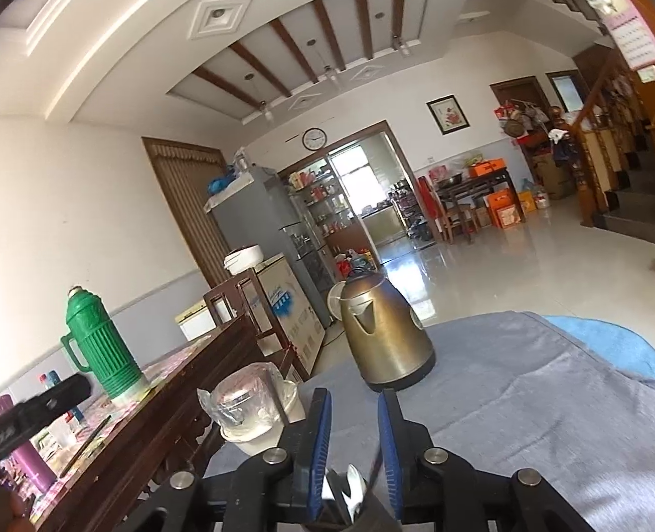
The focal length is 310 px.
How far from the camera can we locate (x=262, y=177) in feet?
9.809

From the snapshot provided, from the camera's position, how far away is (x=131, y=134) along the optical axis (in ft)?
7.369

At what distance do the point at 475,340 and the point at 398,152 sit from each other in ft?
13.920

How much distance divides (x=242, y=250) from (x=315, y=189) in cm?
257.1

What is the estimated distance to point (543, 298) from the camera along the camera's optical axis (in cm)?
157.4

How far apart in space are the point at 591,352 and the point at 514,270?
2168 mm

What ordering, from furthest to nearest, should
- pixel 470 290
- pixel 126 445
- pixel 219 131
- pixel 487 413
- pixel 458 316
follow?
pixel 219 131
pixel 470 290
pixel 458 316
pixel 126 445
pixel 487 413

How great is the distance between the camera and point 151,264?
2006 millimetres

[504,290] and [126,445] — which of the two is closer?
[126,445]

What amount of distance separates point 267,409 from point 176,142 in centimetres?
337.5

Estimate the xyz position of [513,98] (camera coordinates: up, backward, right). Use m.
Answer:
(2.803, -3.692, 2.797)

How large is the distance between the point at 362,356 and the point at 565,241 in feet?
8.720

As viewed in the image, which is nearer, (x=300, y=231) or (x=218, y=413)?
(x=218, y=413)

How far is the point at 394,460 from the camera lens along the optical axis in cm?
7.2

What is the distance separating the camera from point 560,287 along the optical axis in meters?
1.561

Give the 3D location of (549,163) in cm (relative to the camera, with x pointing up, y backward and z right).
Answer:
(166.3, -347.2, 314.3)

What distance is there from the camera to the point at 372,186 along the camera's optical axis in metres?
4.716

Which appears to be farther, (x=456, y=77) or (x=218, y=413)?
(x=456, y=77)

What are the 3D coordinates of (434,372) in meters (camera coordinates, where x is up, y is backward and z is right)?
(-0.195, -0.523, 0.199)

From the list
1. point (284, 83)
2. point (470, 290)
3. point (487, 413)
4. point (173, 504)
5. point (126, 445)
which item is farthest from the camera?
point (284, 83)

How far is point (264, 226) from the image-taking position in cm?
297.2

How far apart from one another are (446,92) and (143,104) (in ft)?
13.036

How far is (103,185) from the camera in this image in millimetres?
1764
